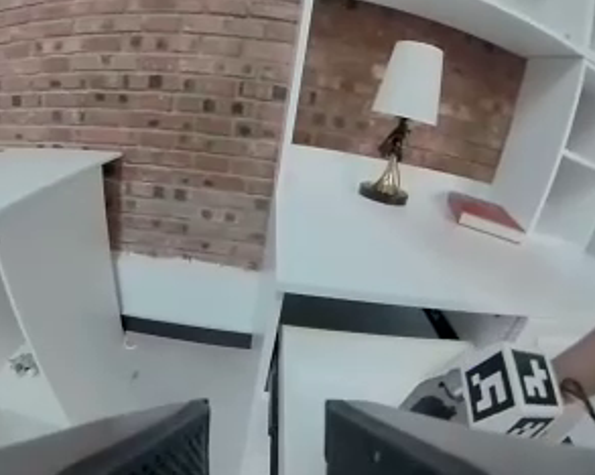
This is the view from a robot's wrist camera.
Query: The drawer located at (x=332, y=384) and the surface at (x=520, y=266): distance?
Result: About 18.8 inches
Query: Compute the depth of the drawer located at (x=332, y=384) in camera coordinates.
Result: About 16.3 inches
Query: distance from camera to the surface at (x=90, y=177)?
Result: About 31.2 inches
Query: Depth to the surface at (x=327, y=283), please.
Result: About 15.1 inches
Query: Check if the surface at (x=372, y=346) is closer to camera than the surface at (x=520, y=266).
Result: Yes
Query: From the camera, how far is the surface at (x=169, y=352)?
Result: About 46.2 inches
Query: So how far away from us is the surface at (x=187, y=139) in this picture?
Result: About 36.5 inches
